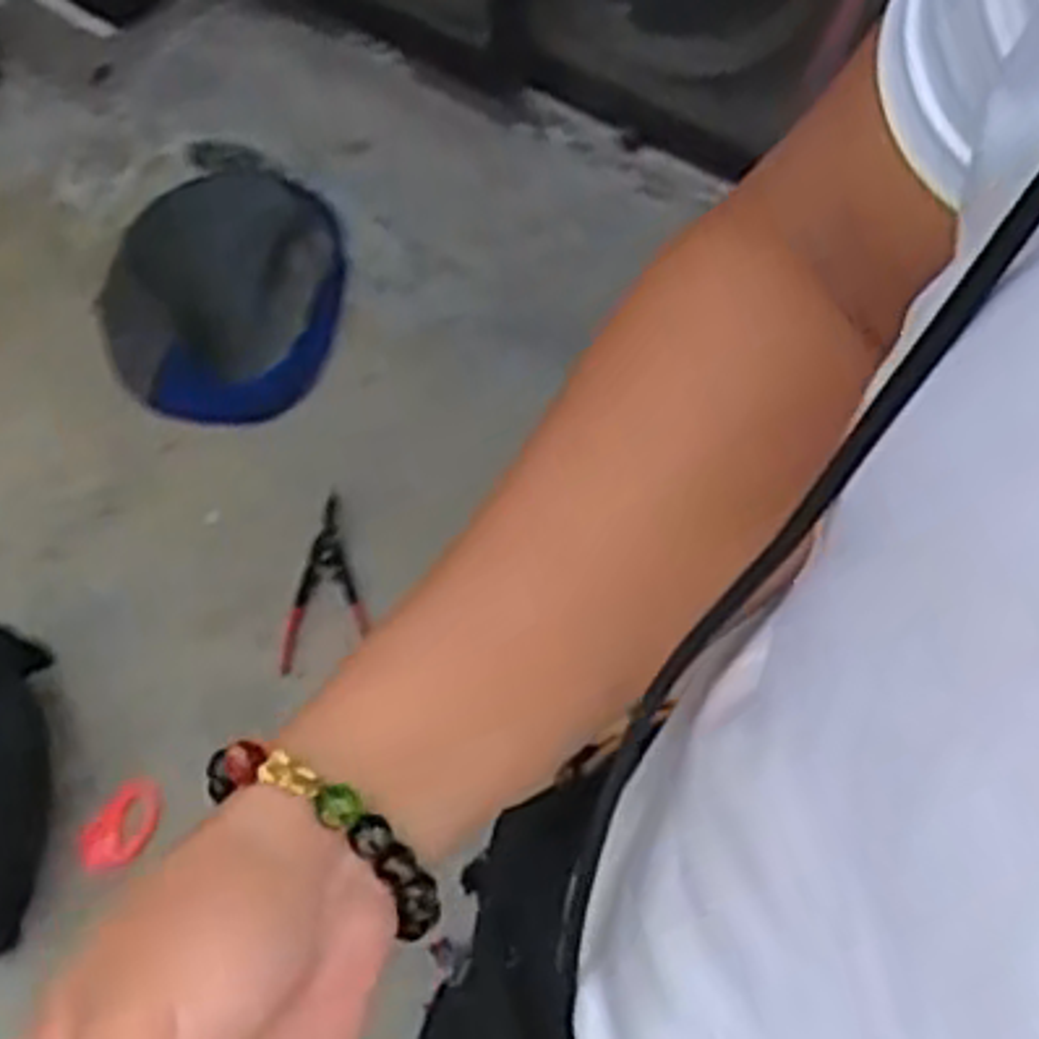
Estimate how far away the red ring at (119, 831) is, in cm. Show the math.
Edges: (158, 788), (84, 870)
Real span ~ 11.5 cm
Apparent span = sqrt((158 - 84)**2 + (870 - 788)**2) = 110 px
Focal length ~ 1460 px
Distance = focal length * real span / apparent span = 1460 * 11.5 / 110 = 152.6 cm
